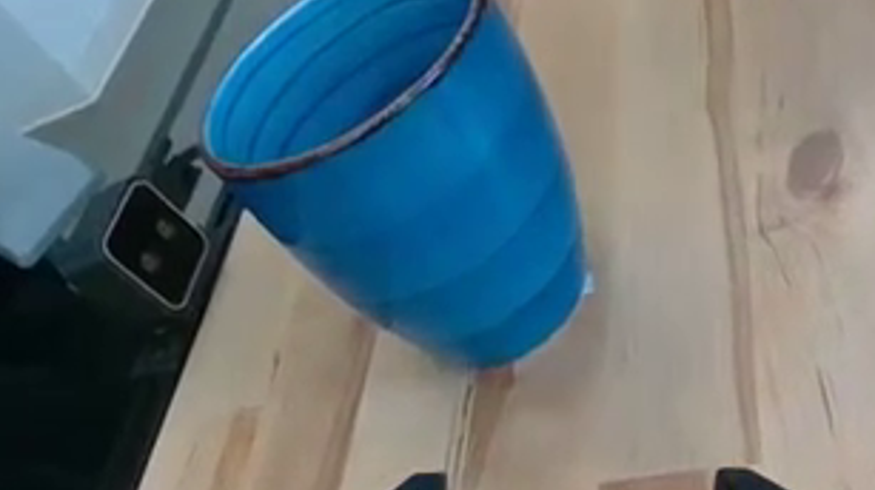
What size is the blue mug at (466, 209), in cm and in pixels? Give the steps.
Actual span ~ 12.4 cm
Edges: (292, 5), (564, 323)
Span in the image = sqrt((564 - 292)**2 + (323 - 5)**2) = 418 px
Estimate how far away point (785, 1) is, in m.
0.34
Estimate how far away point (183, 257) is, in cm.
38.7
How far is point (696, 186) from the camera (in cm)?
30.5
